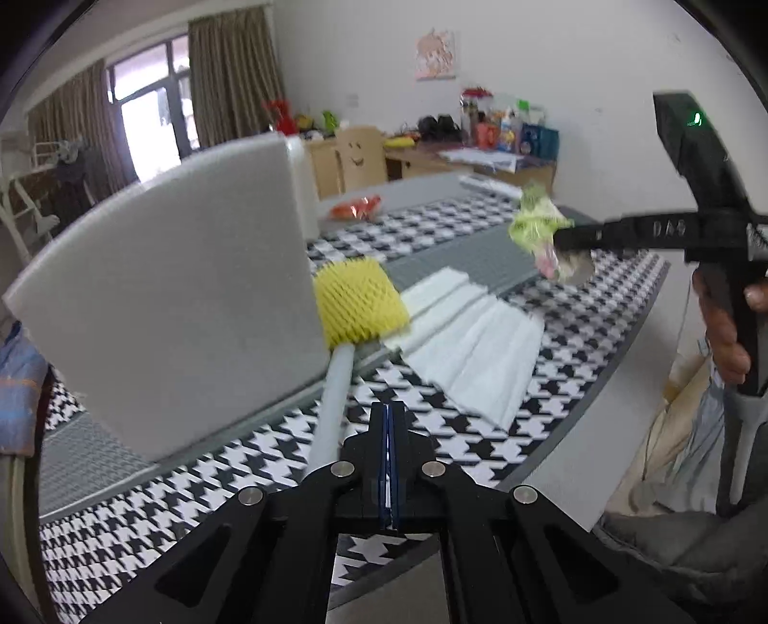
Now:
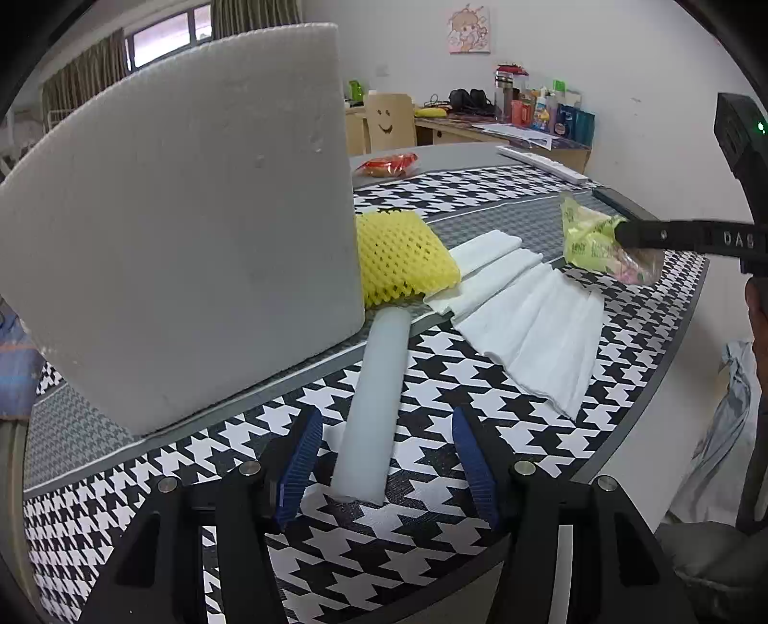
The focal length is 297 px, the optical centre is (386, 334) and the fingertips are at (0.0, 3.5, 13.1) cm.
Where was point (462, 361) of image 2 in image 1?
[409, 388]
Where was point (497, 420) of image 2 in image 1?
[438, 434]
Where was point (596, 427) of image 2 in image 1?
[529, 436]
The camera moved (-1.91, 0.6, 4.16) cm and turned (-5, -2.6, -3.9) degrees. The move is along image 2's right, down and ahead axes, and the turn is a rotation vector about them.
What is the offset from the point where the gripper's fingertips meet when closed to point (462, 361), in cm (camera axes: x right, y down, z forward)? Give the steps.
Match in image 1: (409, 388)
Lens distortion: small
Corrected for the turn = (409, 388) rotated by (5, 2.6, 3.9) degrees = (419, 364)
Shift in x = 419 − 462 = -43 px
Pixels from centre = 419 − 386 = 33 px
Depth = (focal length × move right − pixels from centre × move ahead) ÷ shift = (297 × (-1.91) − 33 × 4.16) ÷ (-43) = (-567.27 − 137.28) ÷ (-43) = -704.55 ÷ (-43) = 16.4 cm
Right of the camera = (x − centre x) × depth ÷ focal length = (462 − 386) × 16.4 ÷ 297 = 4.2 cm
Down from the camera = (y − centre y) × depth ÷ focal length = (361 − 334) × 16.4 ÷ 297 = 1.5 cm
Offset = (right, down, depth) − fingertips = (4.2, 1.5, 16.4) − (0.0, 3.5, 13.1) = (4.2, -2.0, 3.3) cm
Between the fingers? no
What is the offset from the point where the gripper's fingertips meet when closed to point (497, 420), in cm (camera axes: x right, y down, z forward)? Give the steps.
Match in image 1: (438, 434)
Lens distortion: too large to triangulate
Depth by eye ≈ 13.6 cm
Right of the camera ≈ 5.5 cm
Down from the camera ≈ 4.3 cm
Offset = (right, down, depth) − fingertips = (5.5, 4.3, 13.6) − (0.0, 3.5, 13.1) = (5.5, 0.8, 0.5) cm
Between the fingers? no
